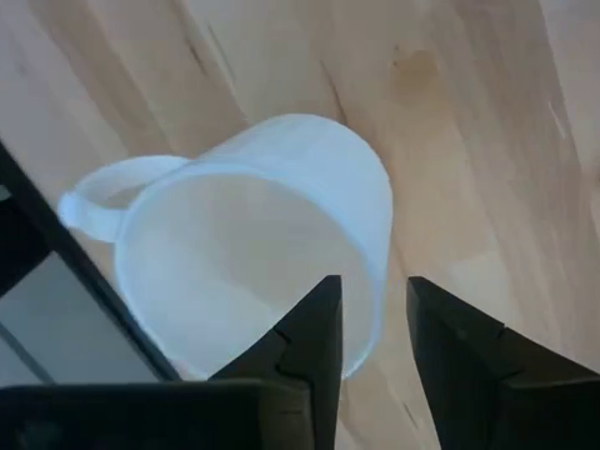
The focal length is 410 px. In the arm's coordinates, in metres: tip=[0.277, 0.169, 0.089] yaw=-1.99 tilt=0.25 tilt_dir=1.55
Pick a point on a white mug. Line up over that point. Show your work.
White mug: at (199, 260)
Spot straight below the gripper: (415, 179)
Gap right in the image ≈ -0.073 m
Gap up in the image ≈ -0.014 m
Image right, in the arm's axes = (cos(yaw), sin(yaw)) = (cos(-1.99), sin(-1.99)) = (-0.407, -0.913)
Image up, in the arm's axes = (-sin(yaw), cos(yaw)) = (0.913, -0.407)
Move = gap right × image right + gap up × image up = -0.073 × (-0.407, -0.913) + (-0.014) × (0.913, -0.407) = (0.017, 0.072) m
Goal = tip + move = (0.277, 0.169) + (0.017, 0.072) = (0.294, 0.241) m
Distance to move = √(0.017² + 0.072²) = 0.074 m
Lined up before moving (within 0.02 m)? 0.074 ≥ 0.02, so no
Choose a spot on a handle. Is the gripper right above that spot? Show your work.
Handle: at (76, 208)
Spot straight below the gripper: (415, 179)
Gap right in the image ≈ -0.107 m
Gap up in the image ≈ 0.009 m, ignoring height (the point only appears below the landing spot because of the viewpoint)
Image right, in the arm's axes = (cos(yaw), sin(yaw)) = (cos(-1.99), sin(-1.99)) = (-0.407, -0.913)
Image up, in the arm's axes = (-sin(yaw), cos(yaw)) = (0.913, -0.407)
Move = gap right × image right + gap up × image up = -0.107 × (-0.407, -0.913) + 0.009 × (0.913, -0.407) = (0.052, 0.094) m
Goal = tip + move = (0.277, 0.169) + (0.052, 0.094) = (0.329, 0.263) m
Distance to move = √(0.052² + 0.094²) = 0.107 m
Lined up (within 0.02 m)? 0.107 ≥ 0.02, so no
